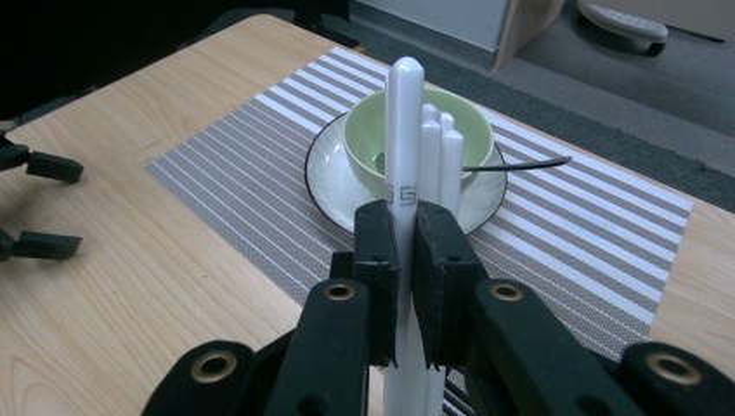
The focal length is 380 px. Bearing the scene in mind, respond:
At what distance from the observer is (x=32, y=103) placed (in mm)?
1228

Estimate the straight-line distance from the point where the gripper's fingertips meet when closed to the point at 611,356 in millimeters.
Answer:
243

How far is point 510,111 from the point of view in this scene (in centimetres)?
133.7

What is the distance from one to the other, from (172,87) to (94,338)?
12.64 inches

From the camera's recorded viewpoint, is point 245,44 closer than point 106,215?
No

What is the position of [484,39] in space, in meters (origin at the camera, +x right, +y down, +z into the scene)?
(0.459, -0.655, 1.458)

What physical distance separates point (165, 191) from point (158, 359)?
167 mm

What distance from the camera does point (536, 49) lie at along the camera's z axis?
1584 mm

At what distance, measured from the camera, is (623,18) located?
5.009 ft

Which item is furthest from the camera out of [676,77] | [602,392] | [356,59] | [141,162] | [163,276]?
[676,77]

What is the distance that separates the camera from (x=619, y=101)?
4.464 feet

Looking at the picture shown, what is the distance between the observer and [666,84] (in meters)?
1.414

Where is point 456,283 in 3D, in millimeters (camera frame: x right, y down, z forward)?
(18, 15, 75)

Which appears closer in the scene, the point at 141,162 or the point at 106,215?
the point at 106,215

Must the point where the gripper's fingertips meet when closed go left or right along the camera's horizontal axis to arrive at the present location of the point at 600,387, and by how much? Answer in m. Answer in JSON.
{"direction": "right", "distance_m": 0.021}

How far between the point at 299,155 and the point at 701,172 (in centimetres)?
132.4

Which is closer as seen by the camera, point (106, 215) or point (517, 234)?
point (517, 234)

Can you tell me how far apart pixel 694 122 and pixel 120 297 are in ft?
5.534

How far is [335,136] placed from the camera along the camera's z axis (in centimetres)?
37.8

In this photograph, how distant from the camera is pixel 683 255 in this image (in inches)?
12.27

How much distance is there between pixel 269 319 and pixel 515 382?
0.841ft

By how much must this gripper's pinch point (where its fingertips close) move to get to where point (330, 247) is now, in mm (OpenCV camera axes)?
(-40, 27, 211)

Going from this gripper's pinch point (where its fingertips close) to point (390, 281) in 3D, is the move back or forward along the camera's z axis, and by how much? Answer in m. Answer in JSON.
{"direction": "back", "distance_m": 0.036}

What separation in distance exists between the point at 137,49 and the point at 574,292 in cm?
164.4

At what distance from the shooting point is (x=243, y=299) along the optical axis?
0.971 feet

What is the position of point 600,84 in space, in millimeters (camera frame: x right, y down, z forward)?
(893, -471, 1425)

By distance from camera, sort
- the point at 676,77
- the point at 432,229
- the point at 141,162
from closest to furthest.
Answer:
1. the point at 432,229
2. the point at 141,162
3. the point at 676,77
